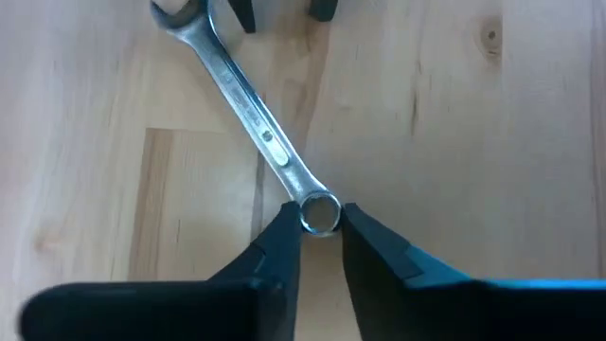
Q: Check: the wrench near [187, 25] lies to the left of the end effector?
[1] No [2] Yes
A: [2] Yes
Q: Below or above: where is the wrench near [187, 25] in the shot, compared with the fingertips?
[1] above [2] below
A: [1] above
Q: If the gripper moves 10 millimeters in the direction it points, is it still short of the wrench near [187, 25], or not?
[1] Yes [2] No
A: [1] Yes
